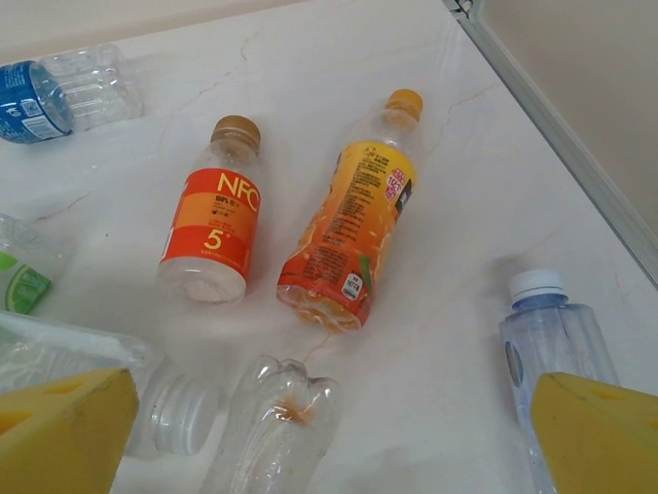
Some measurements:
Question: Suppose I rotate this shot 90° counterclockwise to make it portrait. Will the white-capped bottle at (550, 340) sit lower or higher in the frame than the yellow-and-orange bottle at (355, 221)?
Answer: Higher.

Question: Turn the picture upside down. Is the white-capped bottle at (550, 340) now to the left or right of the yellow-and-orange bottle at (355, 221)?
Answer: Left.

Question: Suppose the image is cut in two down the middle and only the left piece is saved. Is the blue-labelled bottle at (41, 98) in the saved piece?
Answer: Yes.

Question: From the camera's view, can you rule out the blue-labelled bottle at (41, 98) being to the right of the orange-labelled bottle at (211, 221)?
Answer: Yes.

